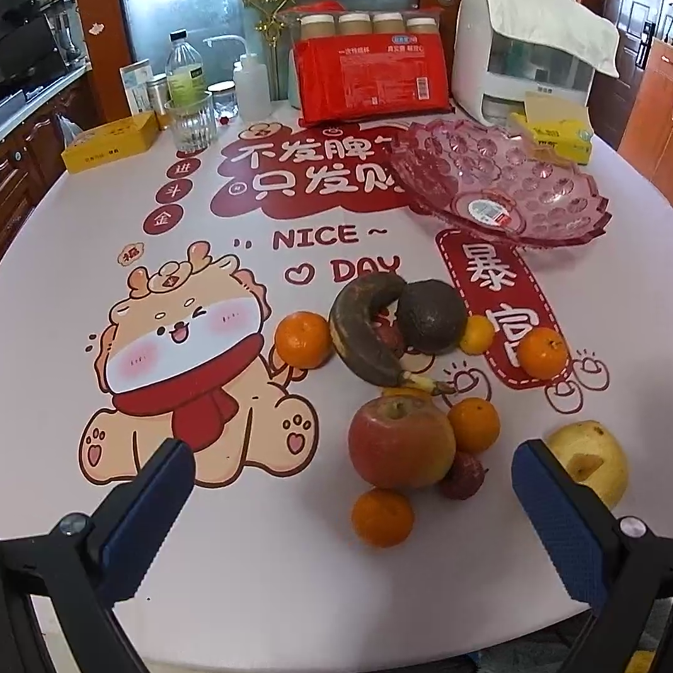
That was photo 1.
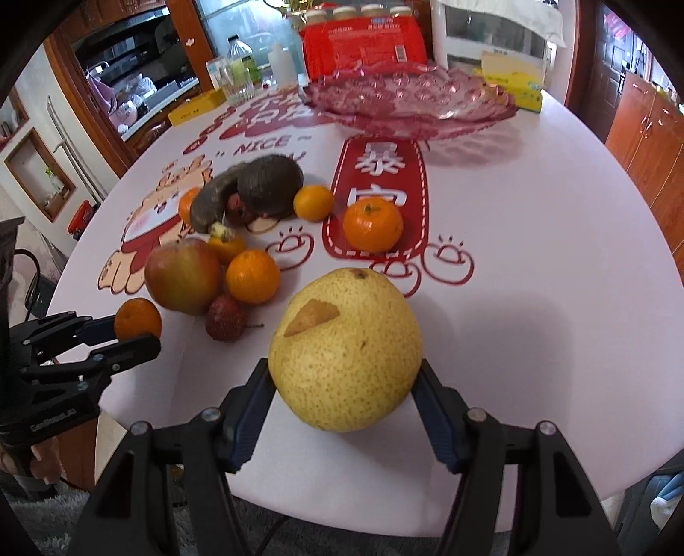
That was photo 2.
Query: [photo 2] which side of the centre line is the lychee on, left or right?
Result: Left
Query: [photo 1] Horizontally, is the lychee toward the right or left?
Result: Right
